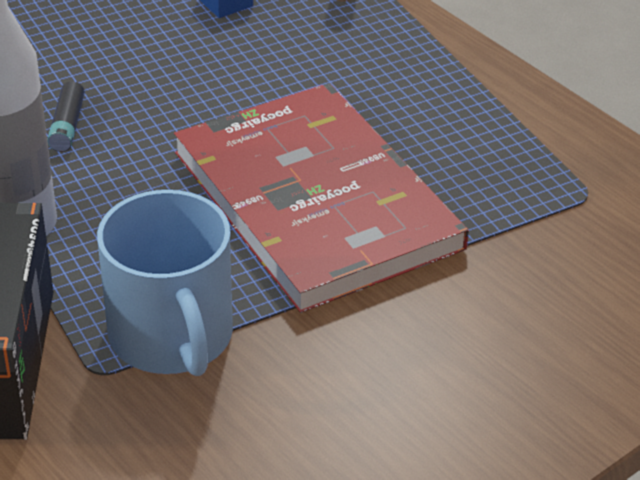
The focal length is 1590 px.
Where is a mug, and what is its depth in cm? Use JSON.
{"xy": [173, 303], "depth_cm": 98.5}
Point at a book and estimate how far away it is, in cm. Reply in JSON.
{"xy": [319, 196], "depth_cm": 113.0}
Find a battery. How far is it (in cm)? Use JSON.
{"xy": [66, 116], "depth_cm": 119.7}
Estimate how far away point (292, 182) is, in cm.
114.1
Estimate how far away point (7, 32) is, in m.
1.016
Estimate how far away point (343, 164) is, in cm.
115.7
